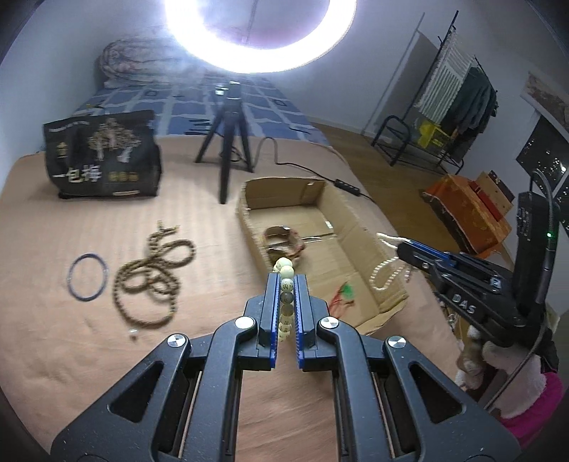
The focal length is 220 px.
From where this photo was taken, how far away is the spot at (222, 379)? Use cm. ~5.0 centimetres
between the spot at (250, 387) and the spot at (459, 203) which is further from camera the spot at (459, 203)
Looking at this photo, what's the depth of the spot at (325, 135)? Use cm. ~164.4 centimetres
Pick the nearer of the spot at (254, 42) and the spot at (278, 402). the spot at (278, 402)
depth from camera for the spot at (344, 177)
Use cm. ~57.4 centimetres
